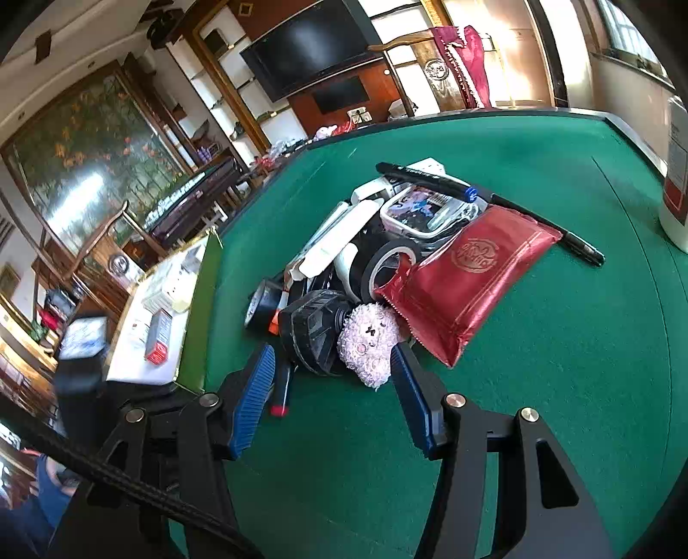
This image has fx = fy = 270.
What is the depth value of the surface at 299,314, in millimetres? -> About 182 millimetres from the camera.
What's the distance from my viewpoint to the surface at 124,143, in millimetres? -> Maybe 2055 millimetres.
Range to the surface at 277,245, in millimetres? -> Somewhere near 384 millimetres.
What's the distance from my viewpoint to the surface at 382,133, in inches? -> Around 21.5 inches.
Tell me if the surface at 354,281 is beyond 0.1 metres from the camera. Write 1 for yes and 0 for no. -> 1
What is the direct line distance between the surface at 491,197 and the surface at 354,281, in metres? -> About 0.190 metres apart.
